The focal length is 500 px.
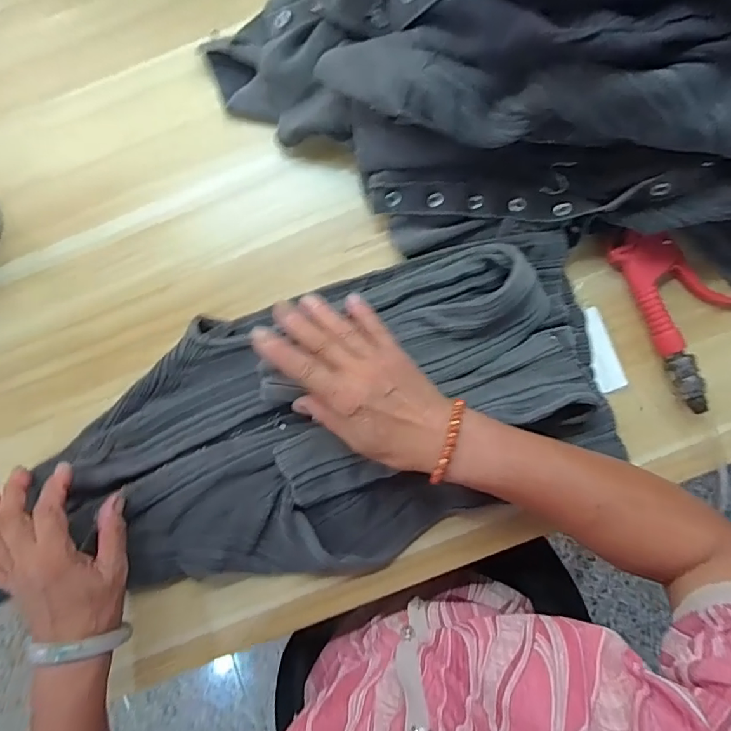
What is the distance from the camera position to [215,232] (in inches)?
18.92

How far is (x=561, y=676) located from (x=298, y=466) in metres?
0.239

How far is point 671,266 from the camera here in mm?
435

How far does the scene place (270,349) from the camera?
14.34 inches

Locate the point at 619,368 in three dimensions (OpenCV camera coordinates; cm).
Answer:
(22.5, 0.3, 44.4)

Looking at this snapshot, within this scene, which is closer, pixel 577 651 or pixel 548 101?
pixel 577 651

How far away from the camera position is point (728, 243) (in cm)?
43.1

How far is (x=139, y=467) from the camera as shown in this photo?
44.3cm

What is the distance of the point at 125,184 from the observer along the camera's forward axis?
0.491m

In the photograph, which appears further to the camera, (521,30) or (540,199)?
(540,199)

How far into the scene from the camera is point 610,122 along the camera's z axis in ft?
1.154

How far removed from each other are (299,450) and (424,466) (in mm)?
115

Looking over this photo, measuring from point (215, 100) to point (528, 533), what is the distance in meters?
0.491

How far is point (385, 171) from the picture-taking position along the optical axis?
0.431m

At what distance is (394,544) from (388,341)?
0.183m

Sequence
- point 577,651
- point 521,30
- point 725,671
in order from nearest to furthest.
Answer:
point 725,671
point 577,651
point 521,30

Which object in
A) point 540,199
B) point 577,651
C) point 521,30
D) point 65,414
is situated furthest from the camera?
point 65,414

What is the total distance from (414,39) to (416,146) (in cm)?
7.7

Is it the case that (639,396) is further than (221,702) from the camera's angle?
No

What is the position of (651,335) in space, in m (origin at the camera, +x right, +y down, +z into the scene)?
(0.250, -0.026, 0.438)

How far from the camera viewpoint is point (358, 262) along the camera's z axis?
0.459 m

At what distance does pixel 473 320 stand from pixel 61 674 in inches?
15.98

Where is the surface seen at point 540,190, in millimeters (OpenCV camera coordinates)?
(147, -146, 419)
